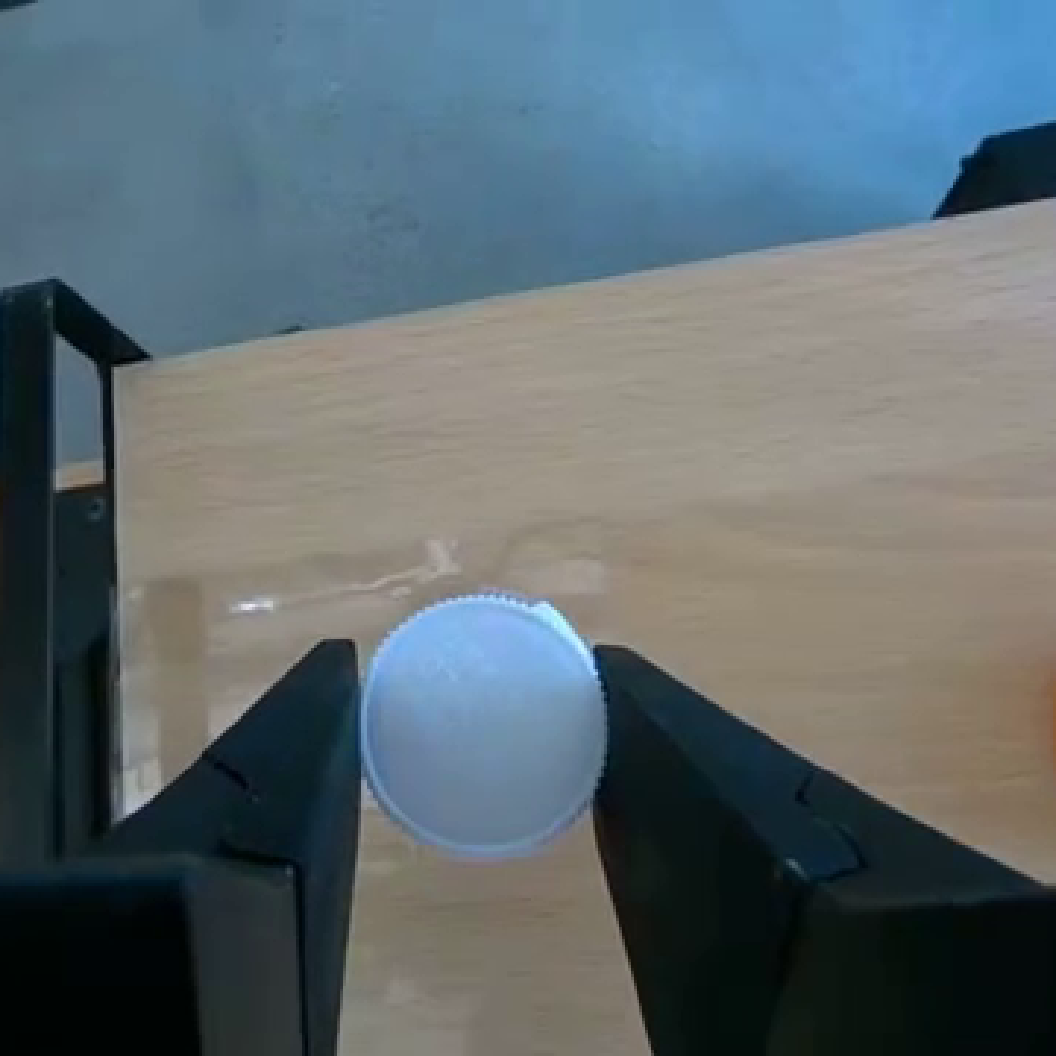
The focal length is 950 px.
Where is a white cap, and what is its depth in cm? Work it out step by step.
Location: (485, 693)
Edge pixels: (484, 596), (484, 858)
Size in pixels = 858 − 596 = 262 px
Physical size ≈ 2.6 cm
Depth = focal length × physical size / size in pixels = 950 × 2.6 / 262 = 9.4 cm
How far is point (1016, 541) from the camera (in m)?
0.163
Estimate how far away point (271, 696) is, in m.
0.090
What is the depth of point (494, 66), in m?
1.332
